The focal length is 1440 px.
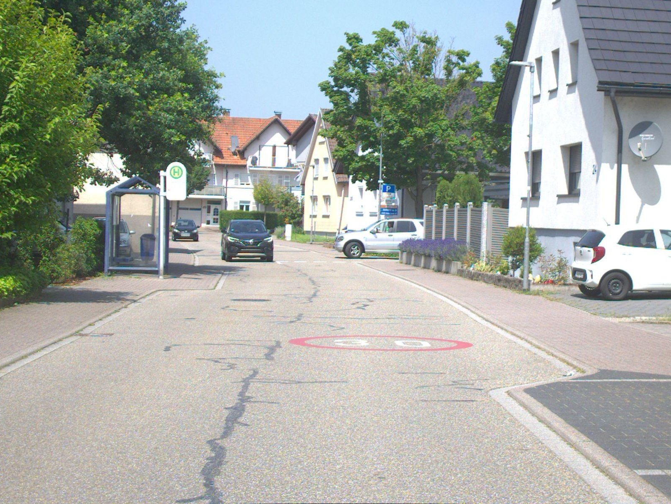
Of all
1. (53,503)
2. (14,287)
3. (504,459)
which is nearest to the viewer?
(53,503)

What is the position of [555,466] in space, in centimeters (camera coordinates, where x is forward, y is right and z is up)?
(939, 144, -139)

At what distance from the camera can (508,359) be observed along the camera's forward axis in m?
16.8

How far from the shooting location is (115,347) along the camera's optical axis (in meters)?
17.8

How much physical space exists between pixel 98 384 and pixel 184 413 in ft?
7.39

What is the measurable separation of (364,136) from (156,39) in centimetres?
3006

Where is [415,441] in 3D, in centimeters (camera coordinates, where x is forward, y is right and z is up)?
(1028, 58, -135)

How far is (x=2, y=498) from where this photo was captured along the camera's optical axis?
806 centimetres

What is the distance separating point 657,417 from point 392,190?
5495cm

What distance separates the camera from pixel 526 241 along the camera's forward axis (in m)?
35.5

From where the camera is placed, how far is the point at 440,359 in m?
16.6

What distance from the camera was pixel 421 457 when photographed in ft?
31.5

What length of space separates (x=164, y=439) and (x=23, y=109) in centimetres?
1465

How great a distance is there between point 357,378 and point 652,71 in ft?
59.6

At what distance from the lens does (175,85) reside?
40094 mm

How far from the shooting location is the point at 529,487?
338 inches

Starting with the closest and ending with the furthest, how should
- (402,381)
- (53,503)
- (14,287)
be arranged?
(53,503), (402,381), (14,287)

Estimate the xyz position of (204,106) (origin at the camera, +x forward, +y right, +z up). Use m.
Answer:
(39.44, -3.60, 3.98)

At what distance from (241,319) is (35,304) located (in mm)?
3697

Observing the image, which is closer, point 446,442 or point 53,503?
point 53,503

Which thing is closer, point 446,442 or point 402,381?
point 446,442

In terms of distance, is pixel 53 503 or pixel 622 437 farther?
pixel 622 437

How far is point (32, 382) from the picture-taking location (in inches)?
546
